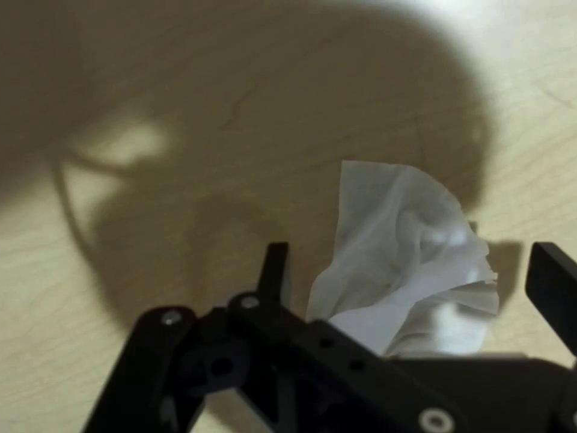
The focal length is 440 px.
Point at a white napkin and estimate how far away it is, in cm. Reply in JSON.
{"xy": [403, 290], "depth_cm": 21.9}
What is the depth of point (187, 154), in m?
0.231
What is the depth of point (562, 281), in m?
0.137
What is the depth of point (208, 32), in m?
0.212
